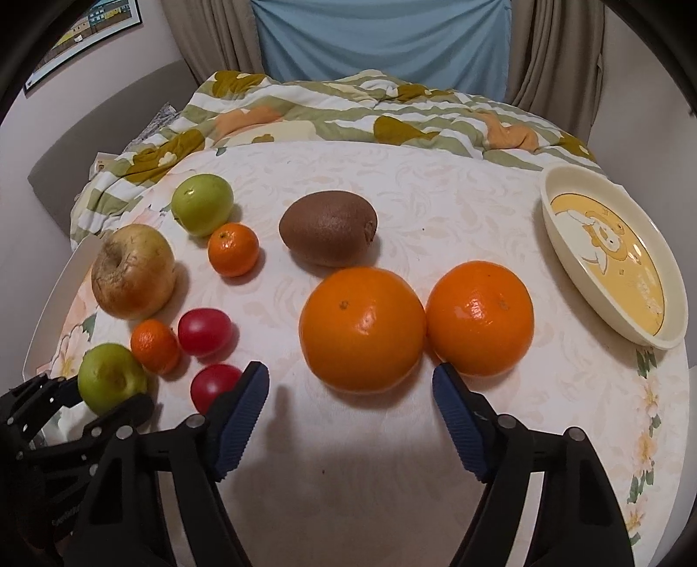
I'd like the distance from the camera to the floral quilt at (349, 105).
0.680 m.
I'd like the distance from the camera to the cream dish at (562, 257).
0.139 m.
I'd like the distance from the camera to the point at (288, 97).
0.675 m.
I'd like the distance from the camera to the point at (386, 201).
0.203 m.
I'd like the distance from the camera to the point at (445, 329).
0.112 m.
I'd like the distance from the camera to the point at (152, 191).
0.274 m.
